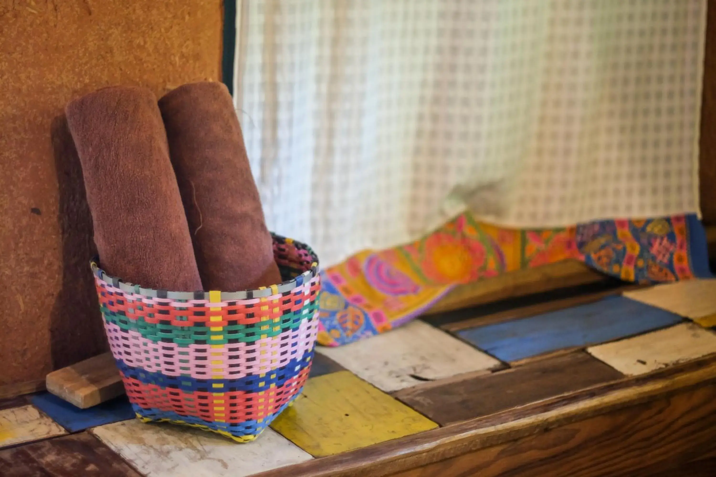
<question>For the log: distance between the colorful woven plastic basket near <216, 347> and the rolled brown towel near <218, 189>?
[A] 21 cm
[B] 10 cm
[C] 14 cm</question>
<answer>[C] 14 cm</answer>
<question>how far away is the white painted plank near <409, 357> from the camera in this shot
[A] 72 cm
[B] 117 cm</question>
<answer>[B] 117 cm</answer>
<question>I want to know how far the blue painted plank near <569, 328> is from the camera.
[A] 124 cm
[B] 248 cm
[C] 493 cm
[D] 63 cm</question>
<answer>[A] 124 cm</answer>
